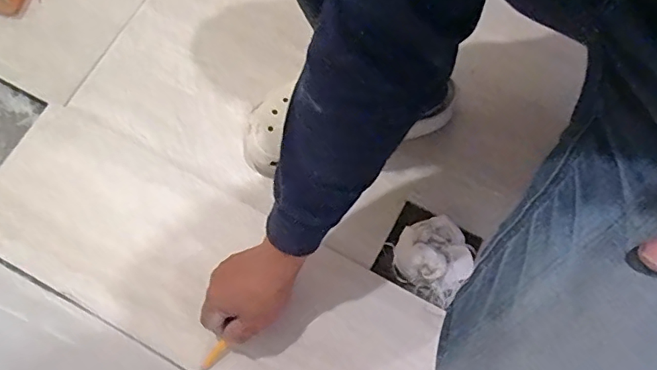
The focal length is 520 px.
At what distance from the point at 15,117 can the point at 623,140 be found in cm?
74.6

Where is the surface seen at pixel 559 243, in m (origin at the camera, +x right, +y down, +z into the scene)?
(0.137, 0.035, 0.306)

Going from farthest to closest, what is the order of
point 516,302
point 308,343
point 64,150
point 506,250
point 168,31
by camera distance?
point 168,31, point 64,150, point 308,343, point 506,250, point 516,302

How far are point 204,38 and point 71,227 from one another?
303mm

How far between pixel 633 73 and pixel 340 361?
1.370 ft

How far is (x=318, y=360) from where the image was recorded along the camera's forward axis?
59.0 centimetres

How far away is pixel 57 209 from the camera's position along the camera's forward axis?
646 millimetres

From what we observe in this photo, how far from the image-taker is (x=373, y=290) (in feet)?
1.997

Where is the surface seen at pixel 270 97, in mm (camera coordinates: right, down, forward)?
(-73, -110, 652)

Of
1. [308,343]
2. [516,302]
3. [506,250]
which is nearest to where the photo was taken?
[516,302]

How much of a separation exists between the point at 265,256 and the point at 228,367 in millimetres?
157

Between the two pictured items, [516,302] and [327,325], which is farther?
[327,325]

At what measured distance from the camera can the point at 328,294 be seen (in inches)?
24.19

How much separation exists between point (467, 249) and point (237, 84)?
1.227 ft

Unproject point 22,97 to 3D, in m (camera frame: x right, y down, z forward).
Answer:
(-0.431, -0.124, 0.728)

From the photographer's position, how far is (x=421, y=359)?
58.5 centimetres

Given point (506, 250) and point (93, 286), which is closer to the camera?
point (506, 250)

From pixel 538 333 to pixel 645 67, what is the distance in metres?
0.187

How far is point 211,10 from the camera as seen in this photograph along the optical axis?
2.547 ft

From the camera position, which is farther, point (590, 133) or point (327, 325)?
point (327, 325)

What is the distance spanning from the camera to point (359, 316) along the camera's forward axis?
23.70 inches

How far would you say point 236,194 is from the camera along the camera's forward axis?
0.648 meters

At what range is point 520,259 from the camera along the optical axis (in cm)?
31.5
